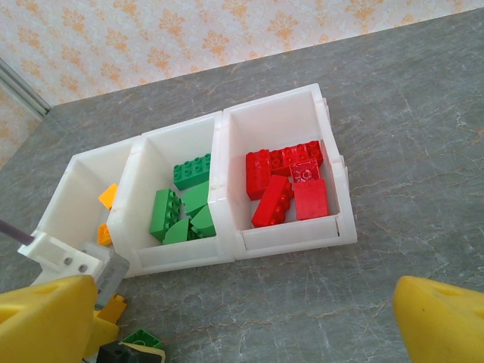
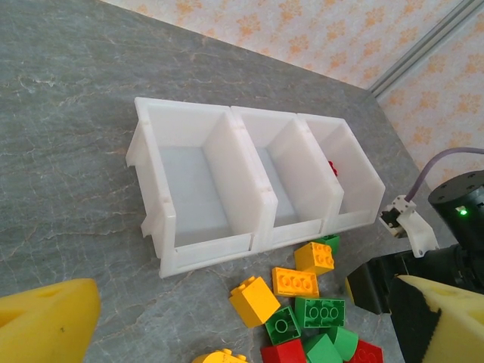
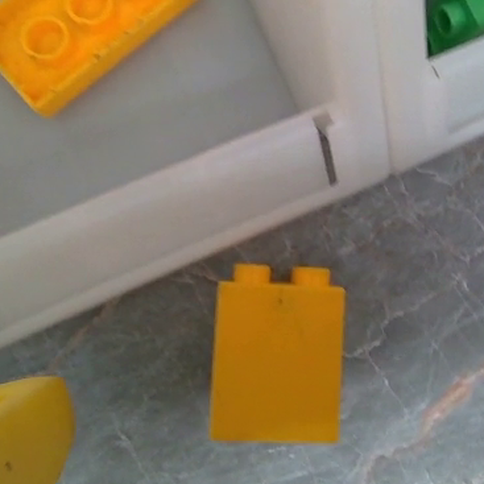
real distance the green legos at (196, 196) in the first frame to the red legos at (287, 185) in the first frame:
112mm
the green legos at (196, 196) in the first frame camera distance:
358mm
